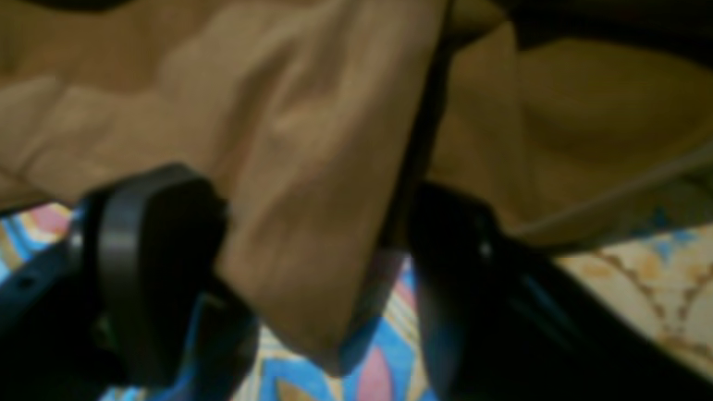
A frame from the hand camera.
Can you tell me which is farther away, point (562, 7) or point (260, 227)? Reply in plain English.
Point (562, 7) is the farther one.

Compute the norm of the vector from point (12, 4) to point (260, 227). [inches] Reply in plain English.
Estimated: 3.6 inches.

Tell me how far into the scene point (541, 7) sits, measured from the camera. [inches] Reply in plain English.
4.8 inches, roughly.

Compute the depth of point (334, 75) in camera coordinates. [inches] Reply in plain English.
Roughly 4.5 inches from the viewpoint.

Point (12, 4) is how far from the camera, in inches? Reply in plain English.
The depth is 4.8 inches.

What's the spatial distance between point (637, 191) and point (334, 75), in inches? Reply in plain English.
Straight line: 2.8 inches.

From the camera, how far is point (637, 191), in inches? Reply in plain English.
4.7 inches.

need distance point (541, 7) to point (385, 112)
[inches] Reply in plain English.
~1.8 inches

